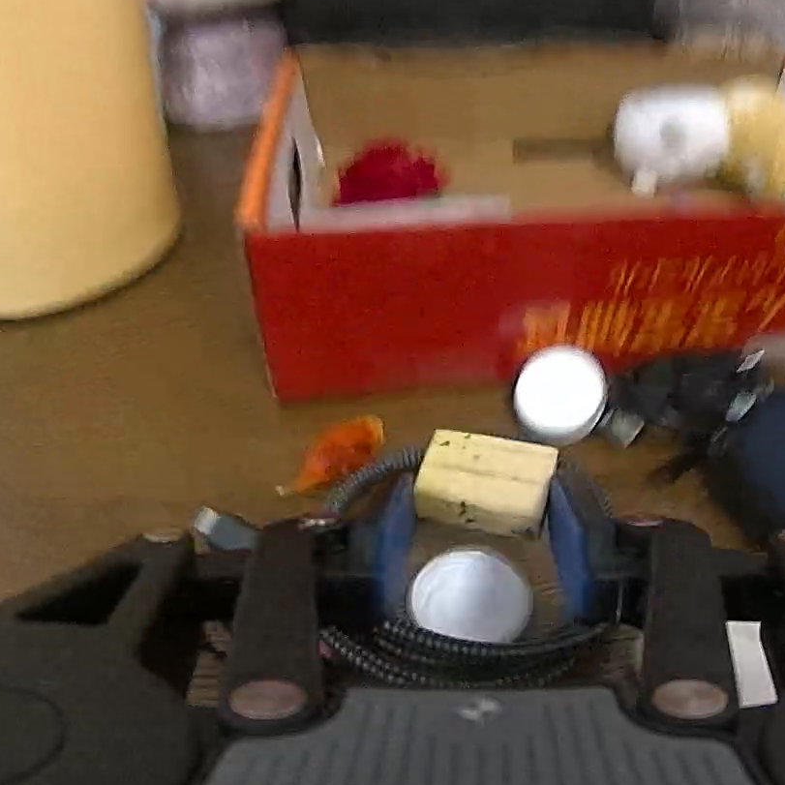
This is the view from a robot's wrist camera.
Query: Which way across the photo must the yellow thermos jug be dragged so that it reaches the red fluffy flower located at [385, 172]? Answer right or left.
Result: Right.
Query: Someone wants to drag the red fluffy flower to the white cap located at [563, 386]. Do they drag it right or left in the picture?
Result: Right.
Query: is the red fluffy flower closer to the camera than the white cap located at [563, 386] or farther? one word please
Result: Farther.
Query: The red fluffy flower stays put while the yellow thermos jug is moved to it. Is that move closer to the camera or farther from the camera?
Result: Farther.
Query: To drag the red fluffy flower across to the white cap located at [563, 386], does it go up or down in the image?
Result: Down.
